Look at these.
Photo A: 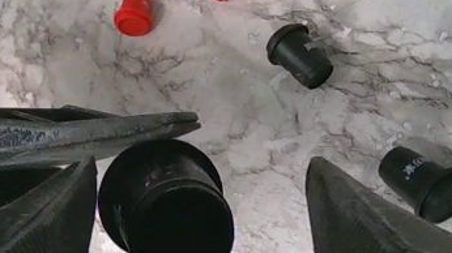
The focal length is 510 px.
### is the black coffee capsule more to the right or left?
Right.

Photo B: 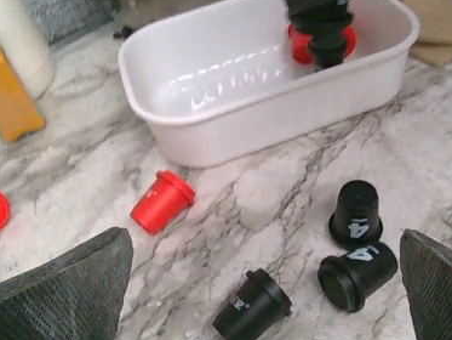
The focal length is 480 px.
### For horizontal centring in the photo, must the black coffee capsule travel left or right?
Left.

